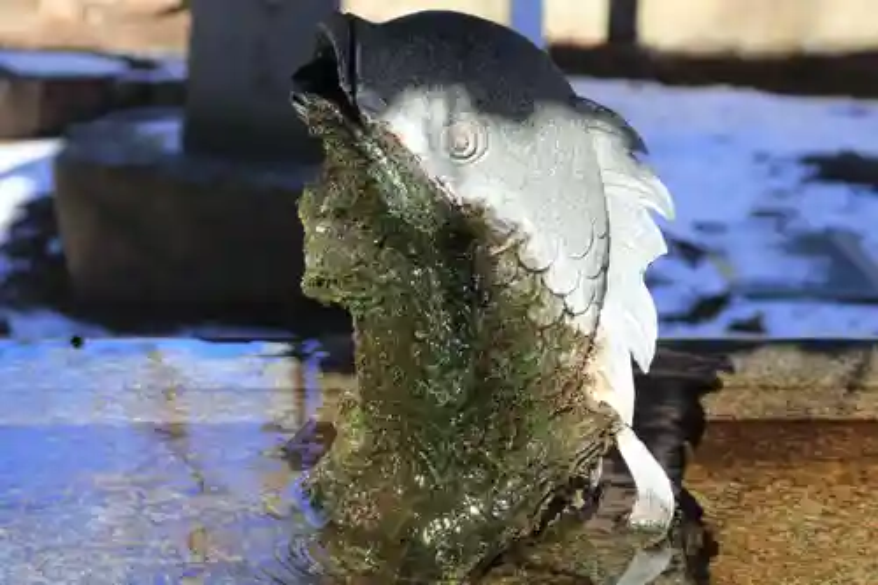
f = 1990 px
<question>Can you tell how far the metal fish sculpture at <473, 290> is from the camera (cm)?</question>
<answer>Approximately 134.5 cm.</answer>
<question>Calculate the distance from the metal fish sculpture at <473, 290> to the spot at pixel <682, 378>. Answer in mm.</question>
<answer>Just about 462 mm.</answer>
